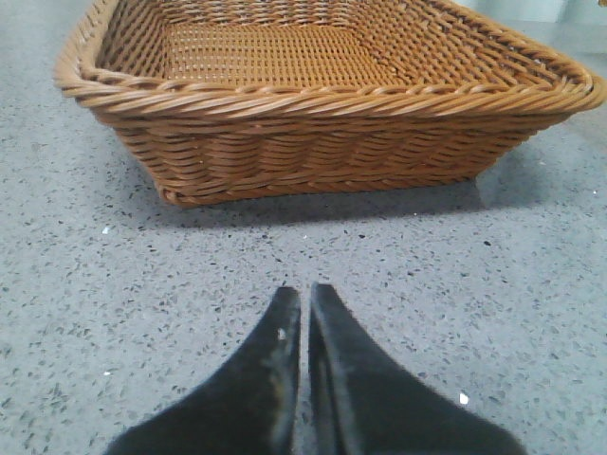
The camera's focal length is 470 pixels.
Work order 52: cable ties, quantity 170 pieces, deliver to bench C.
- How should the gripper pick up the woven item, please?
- Grip the rim gently, please.
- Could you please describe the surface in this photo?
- It is a grey, speckled surface that looks like stone.
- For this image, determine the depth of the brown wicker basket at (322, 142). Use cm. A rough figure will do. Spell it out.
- Twenty centimetres.
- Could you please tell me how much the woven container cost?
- Sorry, the photo can't show that.
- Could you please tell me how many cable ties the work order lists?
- The work order lists 170 pieces.
